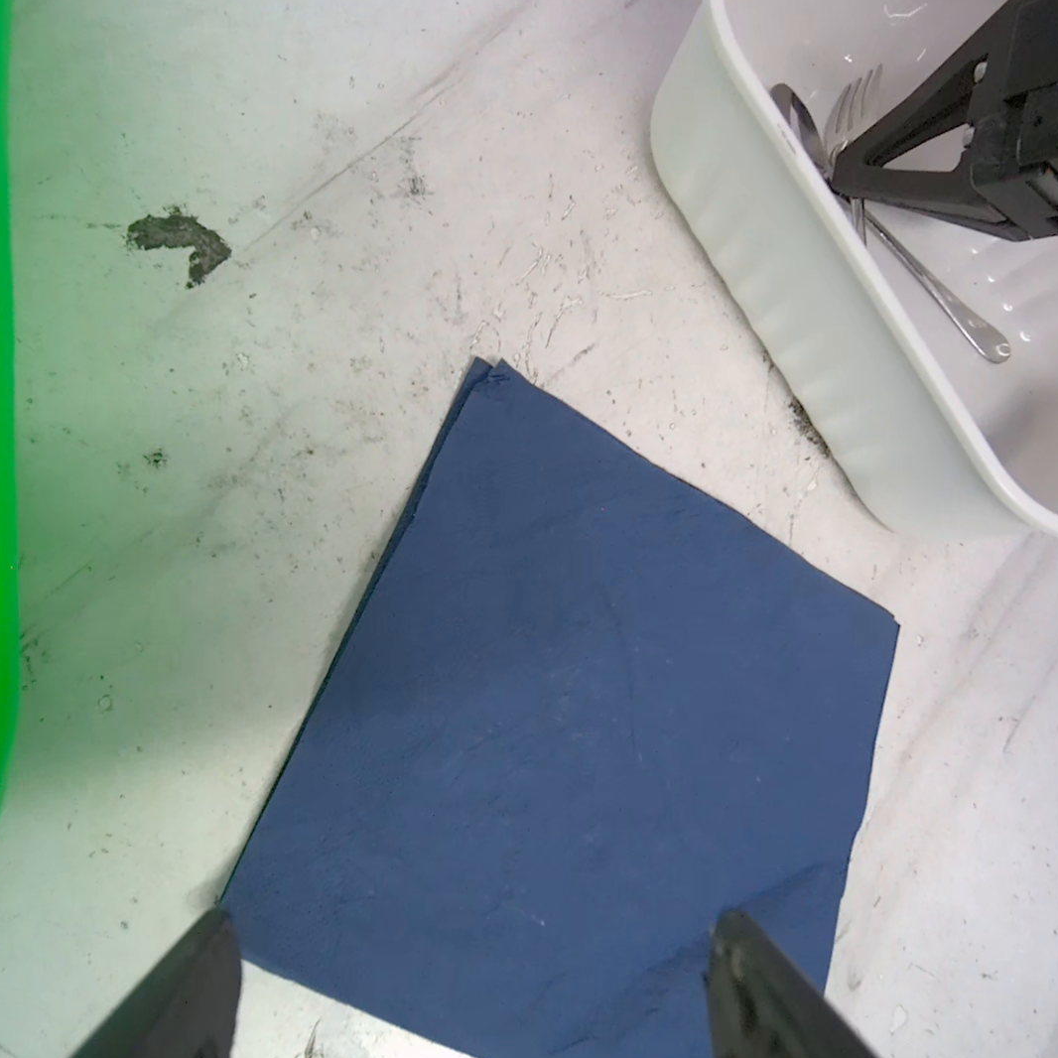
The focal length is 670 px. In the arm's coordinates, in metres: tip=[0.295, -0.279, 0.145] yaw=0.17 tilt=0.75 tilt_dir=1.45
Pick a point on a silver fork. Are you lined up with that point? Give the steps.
Silver fork: at (859, 91)
Spot straight below the gripper: (374, 845)
Offset right in the image ≈ 0.224 m
Offset up in the image ≈ 0.315 m
Image right, in the arm's axes = (cos(yaw), sin(yaw)) = (cos(0.17), sin(0.17)) = (0.986, 0.169)
Image up, in the arm's axes = (-sin(yaw), cos(yaw)) = (-0.169, 0.986)
Move = offset right × image right + offset up × image up = 0.224 × (0.986, 0.169) + 0.315 × (-0.169, 0.986) = (0.168, 0.348) m
Goal = tip + move = (0.295, -0.279) + (0.168, 0.348) = (0.463, 0.069) m
Length of the move = √(0.168² + 0.348²) = 0.386 m
Lined up (within 0.02 m)? 0.386 ≥ 0.02, so no
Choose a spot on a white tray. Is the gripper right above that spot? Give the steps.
White tray: at (972, 447)
Spot straight below the gripper: (374, 845)
Offset right in the image ≈ 0.183 m
Offset up in the image ≈ 0.115 m
Image right, in the arm's axes = (cos(yaw), sin(yaw)) = (cos(0.17), sin(0.17)) = (0.986, 0.169)
Image up, in the arm's axes = (-sin(yaw), cos(yaw)) = (-0.169, 0.986)
Move = offset right × image right + offset up × image up = 0.183 × (0.986, 0.169) + 0.115 × (-0.169, 0.986) = (0.161, 0.144) m
Goal = tip + move = (0.295, -0.279) + (0.161, 0.144) = (0.456, -0.135) m
Length of the move = √(0.161² + 0.144²) = 0.216 m
Lined up (within 0.02 m)? 0.216 ≥ 0.02, so no
